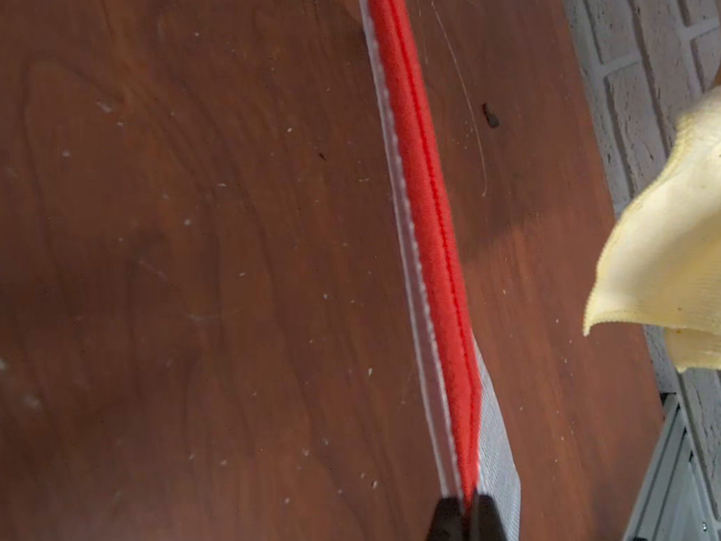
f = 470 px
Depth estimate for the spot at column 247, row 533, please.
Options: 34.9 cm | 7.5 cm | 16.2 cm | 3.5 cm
16.2 cm
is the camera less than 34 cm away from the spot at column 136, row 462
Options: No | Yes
Yes
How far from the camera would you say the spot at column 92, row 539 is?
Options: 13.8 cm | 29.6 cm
13.8 cm
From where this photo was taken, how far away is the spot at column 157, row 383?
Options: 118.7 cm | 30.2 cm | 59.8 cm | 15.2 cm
15.2 cm
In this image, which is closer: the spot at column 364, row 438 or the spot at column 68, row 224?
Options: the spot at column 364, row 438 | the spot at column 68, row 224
the spot at column 68, row 224
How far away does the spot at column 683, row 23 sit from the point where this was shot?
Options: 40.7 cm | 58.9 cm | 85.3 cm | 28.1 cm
40.7 cm
